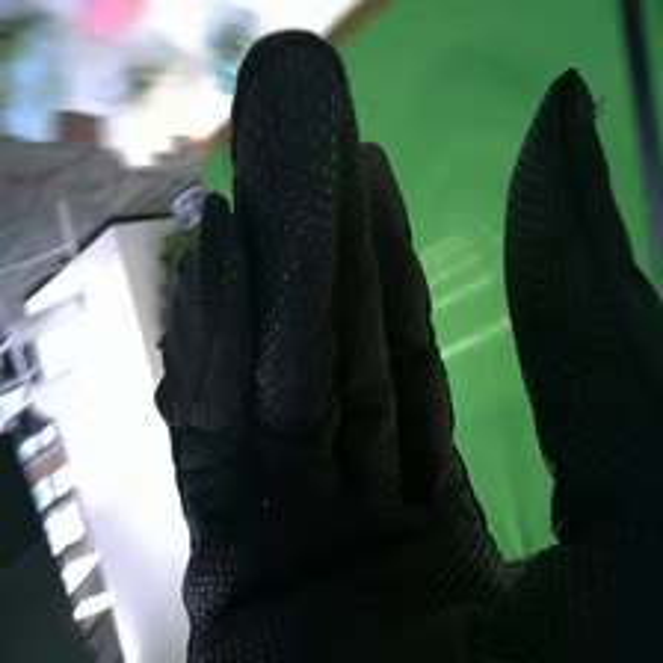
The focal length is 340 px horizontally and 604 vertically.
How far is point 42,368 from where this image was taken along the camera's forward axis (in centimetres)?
262.9

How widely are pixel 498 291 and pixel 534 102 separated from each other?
36.5cm

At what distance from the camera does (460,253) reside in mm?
1214

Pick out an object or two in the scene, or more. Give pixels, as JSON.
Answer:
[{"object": "blurry pink flower", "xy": [110, 16]}]

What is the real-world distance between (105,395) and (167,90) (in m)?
3.182

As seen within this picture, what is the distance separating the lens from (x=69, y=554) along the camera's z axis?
12.301 ft

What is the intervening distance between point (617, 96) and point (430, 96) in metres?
0.535

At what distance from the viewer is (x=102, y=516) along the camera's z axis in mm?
2957

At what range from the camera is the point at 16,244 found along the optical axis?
2188mm

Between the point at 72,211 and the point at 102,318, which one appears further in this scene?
the point at 102,318

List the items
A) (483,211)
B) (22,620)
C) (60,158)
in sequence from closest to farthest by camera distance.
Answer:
(22,620)
(483,211)
(60,158)

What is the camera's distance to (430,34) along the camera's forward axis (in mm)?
1151

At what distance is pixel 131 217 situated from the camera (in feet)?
9.067

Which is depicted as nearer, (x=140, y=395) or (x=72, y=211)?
(x=72, y=211)

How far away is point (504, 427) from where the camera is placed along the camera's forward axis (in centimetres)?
125.6

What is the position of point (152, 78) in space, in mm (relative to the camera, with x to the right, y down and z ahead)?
(-152, -118, 276)

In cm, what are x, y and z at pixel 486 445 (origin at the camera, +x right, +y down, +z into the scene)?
(58.3, 25.1, 127.8)

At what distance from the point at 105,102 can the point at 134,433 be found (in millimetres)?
3033
